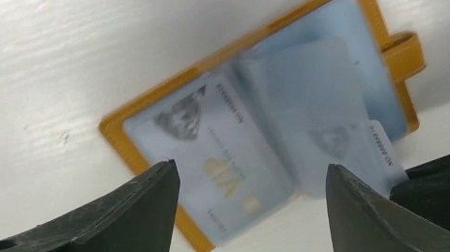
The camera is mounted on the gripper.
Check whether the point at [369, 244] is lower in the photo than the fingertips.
yes
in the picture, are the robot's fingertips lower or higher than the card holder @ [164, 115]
lower
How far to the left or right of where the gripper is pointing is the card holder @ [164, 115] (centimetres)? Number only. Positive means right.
-4.7
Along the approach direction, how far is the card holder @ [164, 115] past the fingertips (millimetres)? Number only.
53
